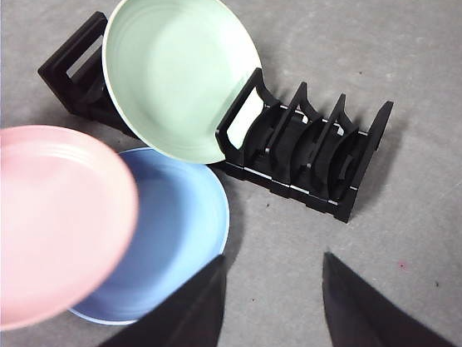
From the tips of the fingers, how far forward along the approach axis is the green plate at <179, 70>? ~35.3 cm
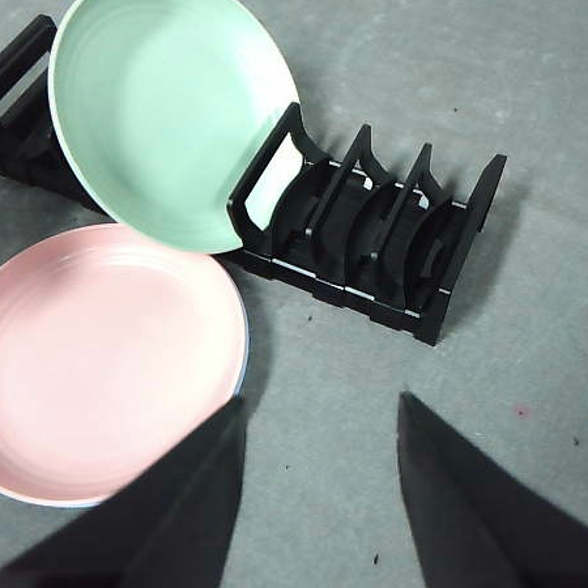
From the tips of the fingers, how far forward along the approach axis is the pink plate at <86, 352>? ~26.9 cm
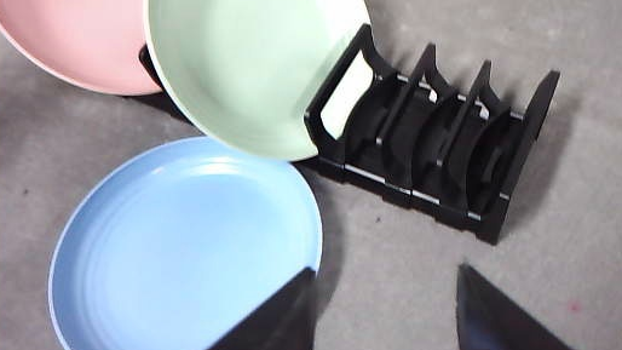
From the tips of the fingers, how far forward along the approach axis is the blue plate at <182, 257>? ~25.9 cm
